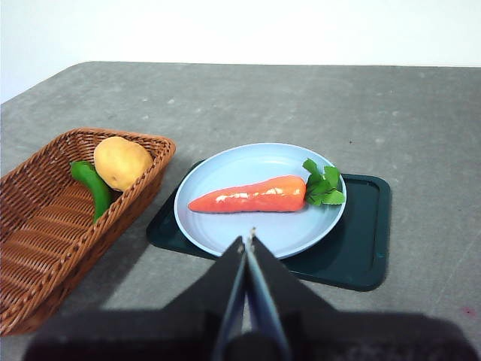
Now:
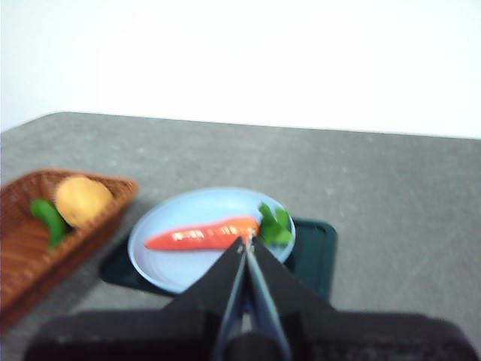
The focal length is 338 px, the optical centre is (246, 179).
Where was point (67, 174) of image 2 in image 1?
[101, 133]
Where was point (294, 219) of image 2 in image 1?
[343, 174]
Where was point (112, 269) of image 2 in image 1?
[159, 233]
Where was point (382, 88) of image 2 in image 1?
[438, 14]
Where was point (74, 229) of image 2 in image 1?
[117, 192]
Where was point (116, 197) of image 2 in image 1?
[153, 157]
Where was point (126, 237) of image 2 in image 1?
[170, 198]
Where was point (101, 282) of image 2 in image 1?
[150, 246]
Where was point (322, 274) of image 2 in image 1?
[377, 235]
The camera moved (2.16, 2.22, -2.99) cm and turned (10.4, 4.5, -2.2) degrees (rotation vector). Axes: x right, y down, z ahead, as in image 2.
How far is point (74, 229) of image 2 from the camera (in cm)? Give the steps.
Same point in image 1: (117, 192)
Lens distortion: small
Corrected for the turn = (117, 192) rotated by (-10.4, -4.5, 2.2) degrees = (80, 250)
Disparity in y = 250 - 229 = 21 px
Pixels from centre = 250 - 179 = 71 px
Depth = (focal length * move down - pixels from centre * move ahead) / disparity = (338 * 2.22 - 71 * (-2.99)) / 21 = (750.36 - (-212.29)) / 21 = 962.65 / 21 = 45.8 cm
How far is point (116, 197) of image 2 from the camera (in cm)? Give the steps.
Same point in image 1: (153, 157)
Lens distortion: small
Corrected for the turn = (153, 157) rotated by (-10.4, -4.5, 2.2) degrees = (123, 215)
Disparity in y = 215 - 197 = 18 px
Pixels from centre = 215 - 179 = 36 px
Depth = (focal length * move down - pixels from centre * move ahead) / disparity = (338 * 2.22 - 36 * (-2.99)) / 18 = (750.36 - (-107.64)) / 18 = 858 / 18 = 47.7 cm
